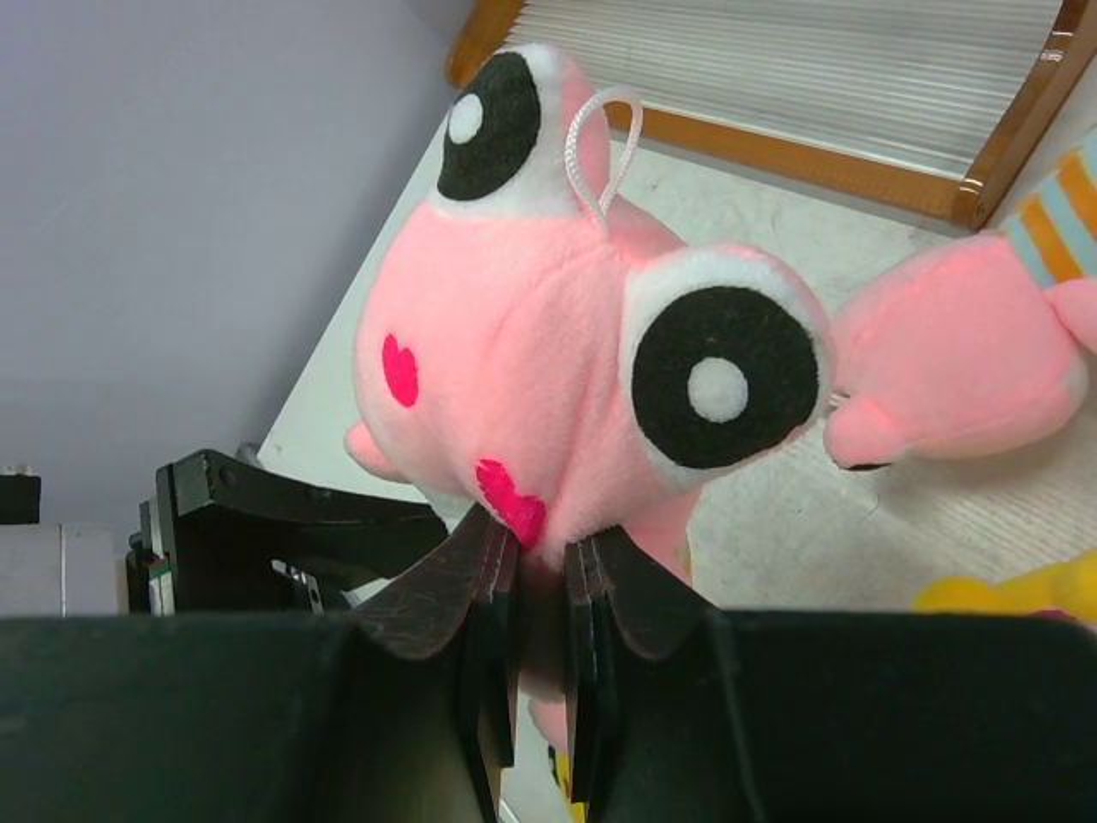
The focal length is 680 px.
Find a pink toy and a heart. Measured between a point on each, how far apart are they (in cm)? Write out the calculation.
Pink toy: pixel (962, 360), depth ≈ 27.7 cm
Heart: pixel (520, 510), depth ≈ 11.2 cm
Offset across the image ≈ 18.1 cm
Depth offset = 27.7 - 11.2 = 16.5 cm
Total distance = sqrt(offset across the image^2 + depth offset^2) = sqrt(18.1^2 + 16.5^2) = 24.5 cm
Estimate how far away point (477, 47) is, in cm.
63.8
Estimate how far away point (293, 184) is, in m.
0.639
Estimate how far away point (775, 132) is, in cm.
45.2
